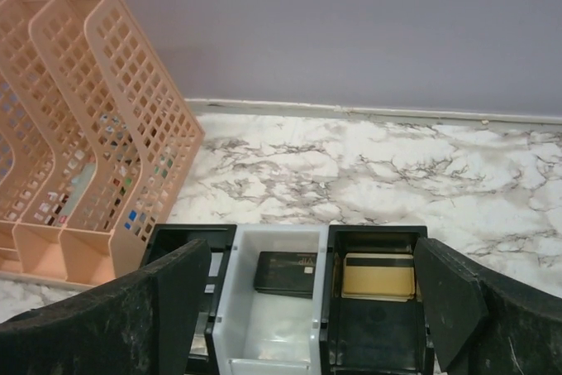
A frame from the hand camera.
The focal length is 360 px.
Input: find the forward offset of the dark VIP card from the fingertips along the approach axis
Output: 15.2 cm
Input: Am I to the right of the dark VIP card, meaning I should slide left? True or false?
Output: true
